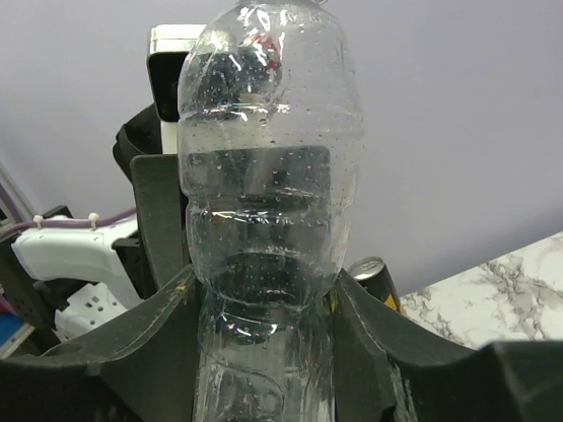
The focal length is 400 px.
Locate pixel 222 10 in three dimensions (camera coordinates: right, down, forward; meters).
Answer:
(-0.087, -0.296, 0.592)

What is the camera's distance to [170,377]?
9.4 cm

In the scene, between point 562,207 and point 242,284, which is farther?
point 562,207

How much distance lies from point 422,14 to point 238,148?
0.610 metres

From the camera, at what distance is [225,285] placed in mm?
112

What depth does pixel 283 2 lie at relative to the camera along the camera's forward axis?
11.3 centimetres

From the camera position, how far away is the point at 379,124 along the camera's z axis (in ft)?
2.121

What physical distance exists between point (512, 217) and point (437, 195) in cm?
14.4

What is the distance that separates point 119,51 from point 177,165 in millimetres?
521

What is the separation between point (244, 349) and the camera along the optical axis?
11.3 centimetres

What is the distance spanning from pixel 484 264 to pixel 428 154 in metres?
0.213

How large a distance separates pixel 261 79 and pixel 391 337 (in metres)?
0.070

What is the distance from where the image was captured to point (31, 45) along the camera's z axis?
0.607 meters

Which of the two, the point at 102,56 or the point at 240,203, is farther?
the point at 102,56

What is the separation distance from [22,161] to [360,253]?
59.7 cm

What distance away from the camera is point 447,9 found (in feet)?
1.959

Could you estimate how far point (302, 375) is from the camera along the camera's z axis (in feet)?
0.377

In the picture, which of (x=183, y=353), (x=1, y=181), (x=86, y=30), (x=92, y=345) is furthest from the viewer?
(x=1, y=181)

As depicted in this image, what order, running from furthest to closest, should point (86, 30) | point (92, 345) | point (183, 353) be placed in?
point (86, 30), point (183, 353), point (92, 345)

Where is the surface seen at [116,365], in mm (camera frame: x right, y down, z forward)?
(-27, 25, 64)

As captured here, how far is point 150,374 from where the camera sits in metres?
0.080

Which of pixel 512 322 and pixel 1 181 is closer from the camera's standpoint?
pixel 512 322

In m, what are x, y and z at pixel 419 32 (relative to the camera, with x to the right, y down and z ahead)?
(0.209, -0.270, 0.607)
